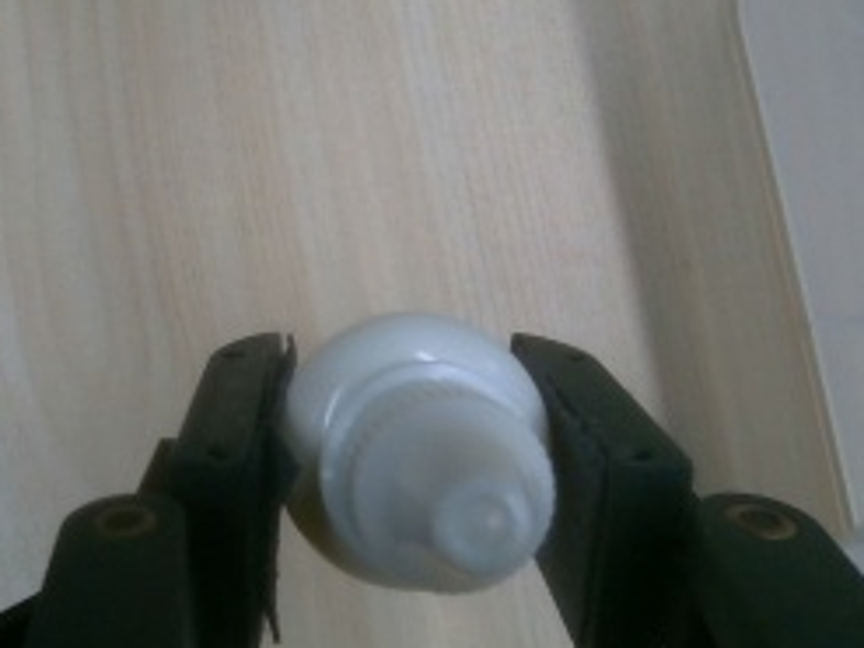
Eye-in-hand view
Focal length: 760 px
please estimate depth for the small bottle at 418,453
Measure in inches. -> about 2.8 inches
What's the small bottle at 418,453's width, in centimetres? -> about 2.6 centimetres
